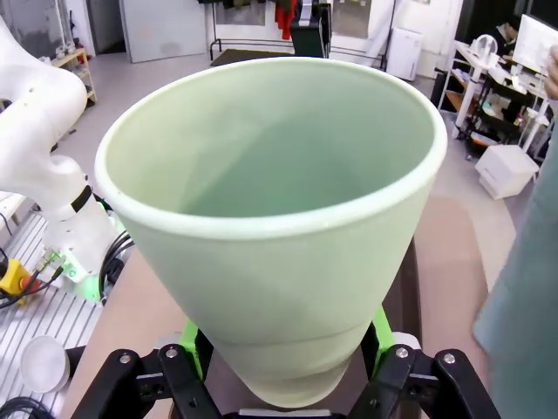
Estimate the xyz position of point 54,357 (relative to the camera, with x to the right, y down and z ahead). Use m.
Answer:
(-0.399, 0.247, 0.417)

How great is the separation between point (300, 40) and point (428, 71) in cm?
391.1

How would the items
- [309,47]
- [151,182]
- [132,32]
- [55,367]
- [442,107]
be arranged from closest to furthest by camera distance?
[151,182]
[309,47]
[55,367]
[442,107]
[132,32]

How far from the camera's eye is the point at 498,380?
12.81 inches

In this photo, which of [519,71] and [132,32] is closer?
[519,71]

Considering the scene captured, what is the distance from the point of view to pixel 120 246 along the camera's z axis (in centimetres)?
60.0

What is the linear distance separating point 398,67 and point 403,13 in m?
0.663

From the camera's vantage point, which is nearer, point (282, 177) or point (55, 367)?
point (282, 177)

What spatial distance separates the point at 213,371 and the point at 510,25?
3.723 meters

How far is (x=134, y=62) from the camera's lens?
3.462m

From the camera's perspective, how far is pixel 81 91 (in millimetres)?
457

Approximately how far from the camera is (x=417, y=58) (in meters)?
3.006

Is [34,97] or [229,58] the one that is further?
[229,58]

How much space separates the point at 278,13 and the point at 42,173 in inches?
134.14

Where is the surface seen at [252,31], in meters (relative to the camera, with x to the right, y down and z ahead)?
(-0.333, -2.233, 3.330)

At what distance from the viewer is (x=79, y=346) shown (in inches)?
19.07

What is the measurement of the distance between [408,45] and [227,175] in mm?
3670

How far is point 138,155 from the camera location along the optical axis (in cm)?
8.6

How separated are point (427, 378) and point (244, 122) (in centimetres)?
10.8

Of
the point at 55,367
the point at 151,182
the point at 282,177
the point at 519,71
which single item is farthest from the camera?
the point at 519,71

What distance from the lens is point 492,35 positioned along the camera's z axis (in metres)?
2.465

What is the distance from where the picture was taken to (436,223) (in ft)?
1.775

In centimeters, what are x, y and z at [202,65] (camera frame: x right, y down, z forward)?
(-87.2, -170.9, 319.9)
